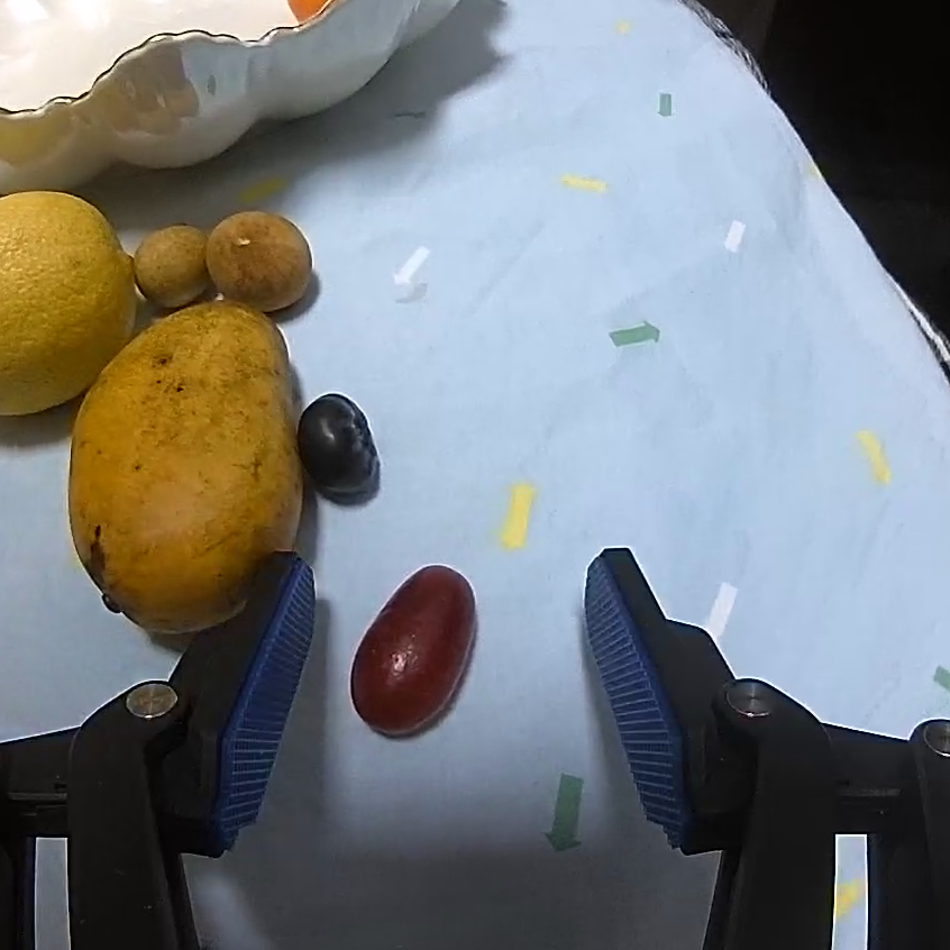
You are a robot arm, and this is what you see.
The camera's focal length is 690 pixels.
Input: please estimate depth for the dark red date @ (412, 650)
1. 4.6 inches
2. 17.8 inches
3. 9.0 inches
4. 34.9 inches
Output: 1. 4.6 inches
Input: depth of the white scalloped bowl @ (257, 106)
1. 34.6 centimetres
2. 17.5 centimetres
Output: 2. 17.5 centimetres
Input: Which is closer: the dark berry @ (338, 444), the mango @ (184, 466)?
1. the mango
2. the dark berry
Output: 1. the mango
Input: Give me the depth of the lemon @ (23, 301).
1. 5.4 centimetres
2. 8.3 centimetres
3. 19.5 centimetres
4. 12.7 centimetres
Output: 4. 12.7 centimetres
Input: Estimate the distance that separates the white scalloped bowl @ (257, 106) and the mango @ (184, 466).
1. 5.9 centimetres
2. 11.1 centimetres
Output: 2. 11.1 centimetres
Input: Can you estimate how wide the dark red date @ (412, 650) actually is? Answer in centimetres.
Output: 2.0 centimetres
